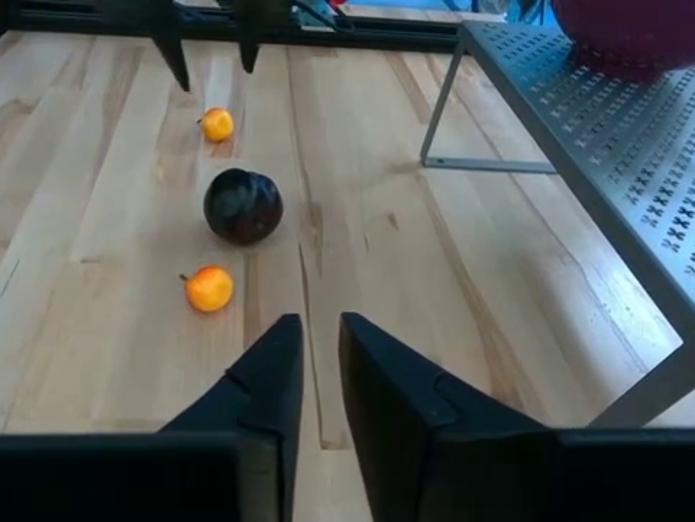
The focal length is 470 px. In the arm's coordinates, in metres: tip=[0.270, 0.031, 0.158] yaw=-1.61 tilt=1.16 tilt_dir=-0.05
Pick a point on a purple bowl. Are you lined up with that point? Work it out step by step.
Purple bowl: at (640, 38)
Where the gripper would land if lowered vertically: below the image
Gap right in the image ≈ 0.207 m
Gap up in the image ≈ 0.236 m
Image right, in the arm's axes = (cos(yaw), sin(yaw)) = (cos(-1.61), sin(-1.61)) = (-0.039, -0.999)
Image up, in the arm's axes = (-sin(yaw), cos(yaw)) = (0.999, -0.039)
Move = gap right * image right + gap up * image up = 0.207 * (-0.039, -0.999) + 0.236 * (0.999, -0.039) = (0.228, -0.216) m
Goal = tip + move = (0.270, 0.031) + (0.228, -0.216) = (0.498, -0.185) m
Distance to move = sqrt(0.228^2 + (-0.216)^2) = 0.314 m
Lined up (within 0.02 m)? 0.314 >= 0.02, so no
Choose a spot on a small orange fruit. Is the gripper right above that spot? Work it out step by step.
Small orange fruit: at (209, 284)
Where the gripper would land if lowered vertically: below the image
Gap right in the image ≈ -0.058 m
Gap up in the image ≈ 0.150 m
Image right, in the arm's axes = (cos(yaw), sin(yaw)) = (cos(-1.61), sin(-1.61)) = (-0.039, -0.999)
Image up, in the arm's axes = (-sin(yaw), cos(yaw)) = (0.999, -0.039)
Move = gap right * image right + gap up * image up = -0.058 * (-0.039, -0.999) + 0.150 * (0.999, -0.039) = (0.152, 0.052) m
Goal = tip + move = (0.270, 0.031) + (0.152, 0.052) = (0.422, 0.083) m
Distance to move = sqrt(0.152^2 + 0.052^2) = 0.161 m
Lined up (within 0.02 m)? 0.161 >= 0.02, so no
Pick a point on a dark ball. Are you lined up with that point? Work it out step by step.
Dark ball: at (245, 208)
Where the gripper would land if lowered vertically: below the image
Gap right in the image ≈ -0.037 m
Gap up in the image ≈ 0.207 m
Image right, in the arm's axes = (cos(yaw), sin(yaw)) = (cos(-1.61), sin(-1.61)) = (-0.039, -0.999)
Image up, in the arm's axes = (-sin(yaw), cos(yaw)) = (0.999, -0.039)
Move = gap right * image right + gap up * image up = -0.037 * (-0.039, -0.999) + 0.207 * (0.999, -0.039) = (0.208, 0.029) m
Goal = tip + move = (0.270, 0.031) + (0.208, 0.029) = (0.478, 0.060) m
Distance to move = sqrt(0.208^2 + 0.029^2) = 0.210 m
Lined up (within 0.02 m)? 0.210 >= 0.02, so no
